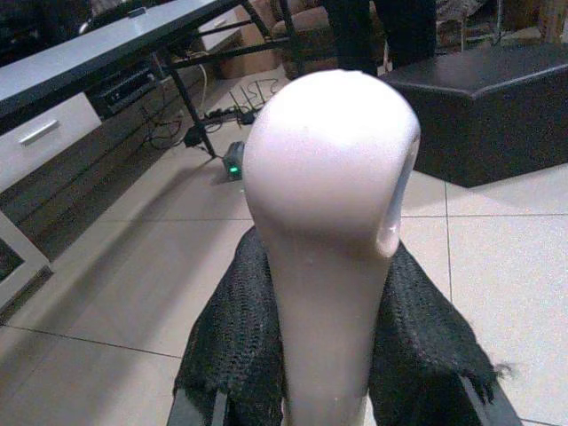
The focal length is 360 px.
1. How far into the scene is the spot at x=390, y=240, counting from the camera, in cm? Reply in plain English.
The camera is separated from the spot at x=390, y=240 by 6.1 centimeters.
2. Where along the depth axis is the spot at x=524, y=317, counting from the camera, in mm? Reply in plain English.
The depth of the spot at x=524, y=317 is 700 millimeters.
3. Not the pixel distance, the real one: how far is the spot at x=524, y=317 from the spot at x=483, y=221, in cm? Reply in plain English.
From the spot at x=524, y=317 to the spot at x=483, y=221 it is 27.0 centimeters.
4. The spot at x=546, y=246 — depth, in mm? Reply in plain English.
The z-distance from the camera to the spot at x=546, y=246 is 802 millimeters.
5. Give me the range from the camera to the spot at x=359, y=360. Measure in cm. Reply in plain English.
The spot at x=359, y=360 sits 6.9 centimeters from the camera.
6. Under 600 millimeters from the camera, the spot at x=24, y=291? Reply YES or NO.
NO
